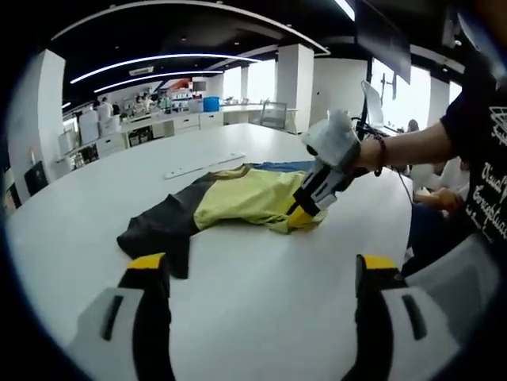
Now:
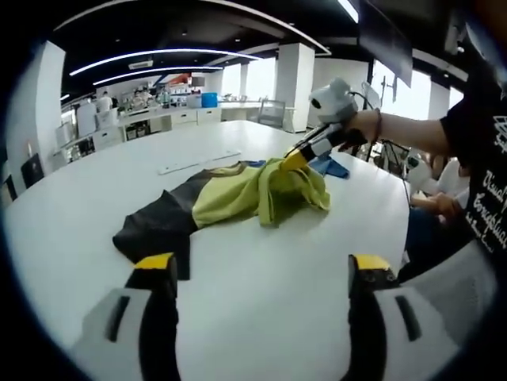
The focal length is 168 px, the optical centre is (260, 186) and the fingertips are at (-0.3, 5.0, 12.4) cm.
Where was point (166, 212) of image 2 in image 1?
[170, 214]
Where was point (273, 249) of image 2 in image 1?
[277, 249]
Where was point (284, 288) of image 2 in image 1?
[289, 287]
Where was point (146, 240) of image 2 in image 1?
[149, 241]
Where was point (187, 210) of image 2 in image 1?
[190, 213]
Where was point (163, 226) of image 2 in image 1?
[166, 228]
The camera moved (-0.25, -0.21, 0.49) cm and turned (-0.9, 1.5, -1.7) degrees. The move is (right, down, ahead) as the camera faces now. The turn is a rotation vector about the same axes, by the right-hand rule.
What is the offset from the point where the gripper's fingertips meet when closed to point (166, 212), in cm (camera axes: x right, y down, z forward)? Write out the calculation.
In image 1: (170, 214)
Lens distortion: too large to triangulate
Depth ≈ 28.5 cm
Right of the camera ≈ -18.1 cm
Down from the camera ≈ 5.0 cm
From the fingertips = (right, down, depth) − fingertips = (-18.1, 5.0, 28.5) − (-0.3, 5.0, 12.4) = (-17.8, 0.0, 16.1) cm
Would the fingertips close on that exact spot? no
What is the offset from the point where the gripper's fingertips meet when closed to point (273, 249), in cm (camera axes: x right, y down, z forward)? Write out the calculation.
In image 1: (277, 249)
Lens distortion: small
Without the rotation = (277, 249) rotated by (0.9, -1.5, 1.7) degrees = (271, 246)
Shift in y = 246 − 249 = -3 px, too small to triangulate
Depth ≈ 24.4 cm
Right of the camera ≈ 2.0 cm
Down from the camera ≈ 9.7 cm
From the fingertips = (right, down, depth) − fingertips = (2.0, 9.7, 24.4) − (-0.3, 5.0, 12.4) = (2.3, 4.7, 12.0) cm
Would the fingertips close on that exact spot? no
